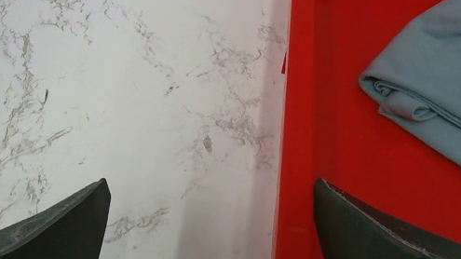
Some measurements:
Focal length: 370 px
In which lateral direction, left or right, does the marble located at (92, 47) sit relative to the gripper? That's left.
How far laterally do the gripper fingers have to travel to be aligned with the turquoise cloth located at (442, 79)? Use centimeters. It's 16.1 cm to the right.
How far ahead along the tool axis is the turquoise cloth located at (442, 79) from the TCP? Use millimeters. 113 mm from the fingertips.
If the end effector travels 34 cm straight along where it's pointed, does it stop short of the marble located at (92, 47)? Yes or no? No.
